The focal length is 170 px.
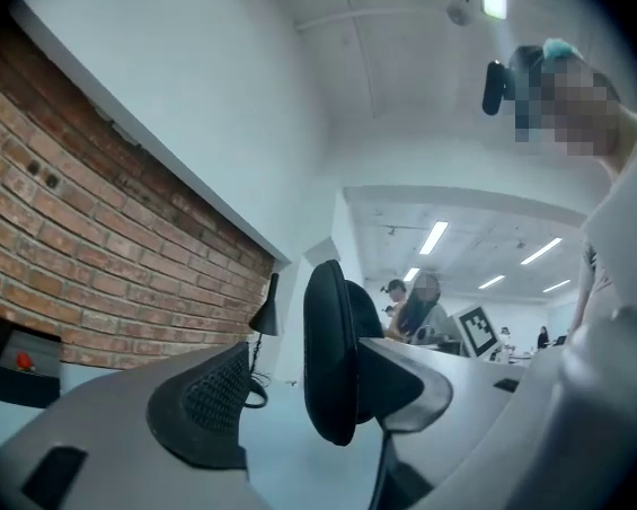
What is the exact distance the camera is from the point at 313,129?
1293 millimetres

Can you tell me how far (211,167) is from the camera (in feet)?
1.609

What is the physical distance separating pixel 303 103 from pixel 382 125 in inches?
37.77

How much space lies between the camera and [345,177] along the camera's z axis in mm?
1355

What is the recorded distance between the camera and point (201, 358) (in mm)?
68

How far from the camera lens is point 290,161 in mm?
989

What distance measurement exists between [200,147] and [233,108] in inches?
11.01

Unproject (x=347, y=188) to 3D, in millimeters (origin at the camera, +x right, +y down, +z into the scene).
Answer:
(248, -550, 1364)

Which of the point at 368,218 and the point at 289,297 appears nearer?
the point at 289,297

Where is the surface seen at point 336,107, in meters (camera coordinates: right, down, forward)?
(0.242, -1.733, 1.645)

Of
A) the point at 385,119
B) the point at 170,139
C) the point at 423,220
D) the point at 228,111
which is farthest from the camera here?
the point at 423,220

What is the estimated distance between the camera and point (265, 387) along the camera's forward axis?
0.616 metres

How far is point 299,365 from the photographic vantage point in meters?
1.084

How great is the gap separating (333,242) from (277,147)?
2.230 ft

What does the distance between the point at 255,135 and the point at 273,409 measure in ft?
3.755

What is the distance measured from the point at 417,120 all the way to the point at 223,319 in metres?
2.494

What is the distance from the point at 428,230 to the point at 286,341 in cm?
309.5

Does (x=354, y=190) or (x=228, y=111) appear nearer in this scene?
(x=228, y=111)

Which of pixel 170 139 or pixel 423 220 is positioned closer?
pixel 170 139

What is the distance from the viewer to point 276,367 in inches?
32.64

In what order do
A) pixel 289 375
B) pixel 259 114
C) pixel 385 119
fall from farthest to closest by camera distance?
pixel 385 119, pixel 289 375, pixel 259 114

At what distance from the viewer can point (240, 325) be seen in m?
0.817

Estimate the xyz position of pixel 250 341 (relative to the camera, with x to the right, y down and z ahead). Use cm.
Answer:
(-39.5, 51.4, 89.1)
